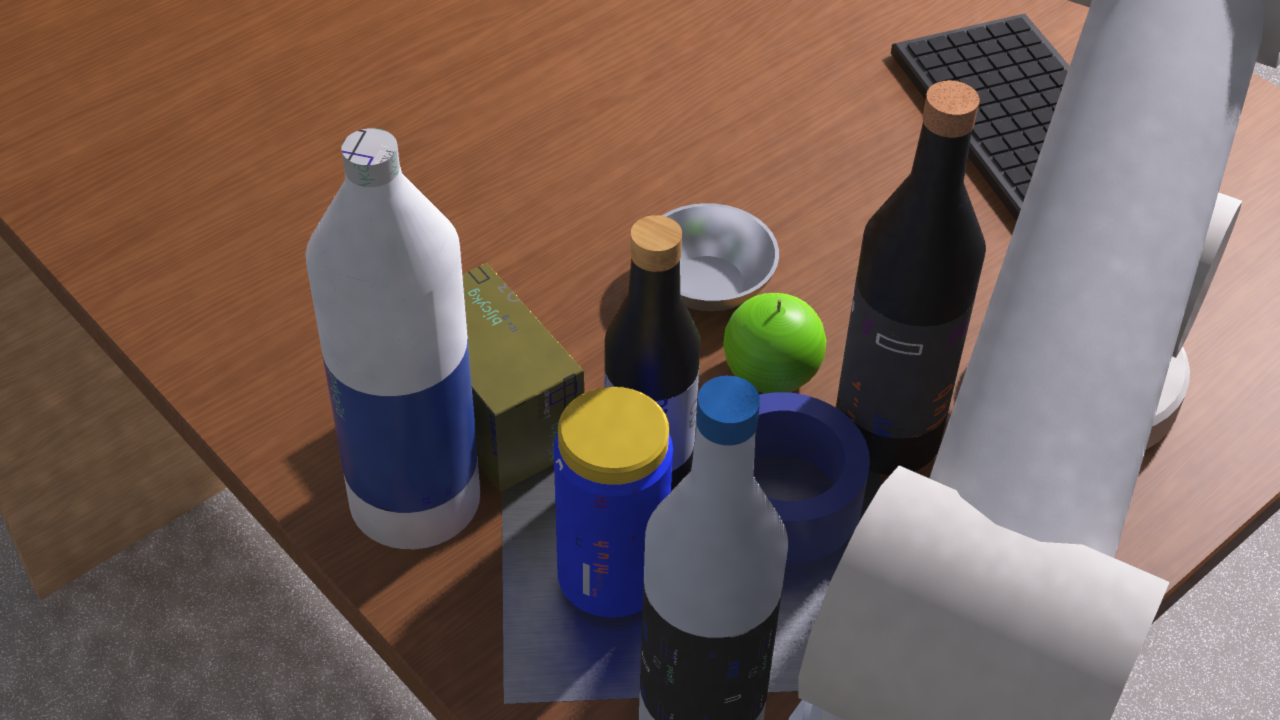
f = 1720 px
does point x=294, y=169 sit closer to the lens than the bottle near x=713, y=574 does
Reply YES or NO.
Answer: NO.
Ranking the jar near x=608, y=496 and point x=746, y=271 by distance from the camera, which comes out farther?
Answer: Point x=746, y=271.
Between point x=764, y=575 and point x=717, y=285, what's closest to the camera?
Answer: Point x=764, y=575.
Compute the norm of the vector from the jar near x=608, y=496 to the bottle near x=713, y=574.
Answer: Approximately 5.2 inches.
